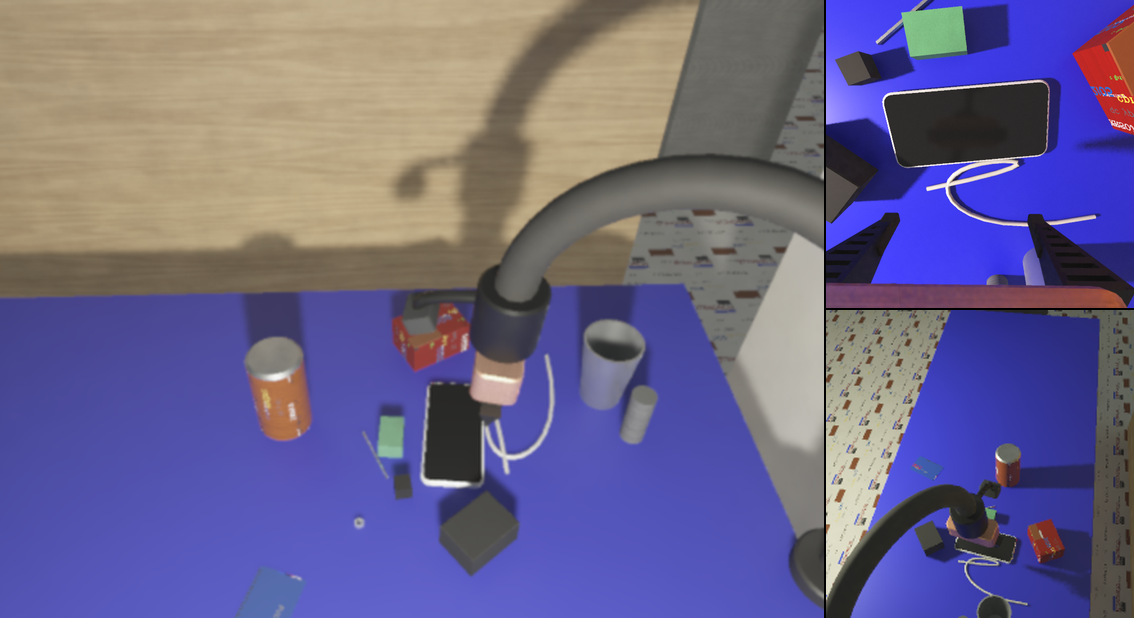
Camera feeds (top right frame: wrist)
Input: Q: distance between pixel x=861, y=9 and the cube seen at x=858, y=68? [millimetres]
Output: ~49 millimetres
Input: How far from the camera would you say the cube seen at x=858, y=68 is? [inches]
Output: ~5.9 inches
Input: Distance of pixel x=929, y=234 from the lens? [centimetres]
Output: ~23.2 centimetres
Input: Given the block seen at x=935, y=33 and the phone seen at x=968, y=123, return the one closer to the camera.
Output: the block
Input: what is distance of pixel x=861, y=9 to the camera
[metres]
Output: ~0.154 metres
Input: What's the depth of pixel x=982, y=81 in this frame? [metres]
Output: ~0.176 metres
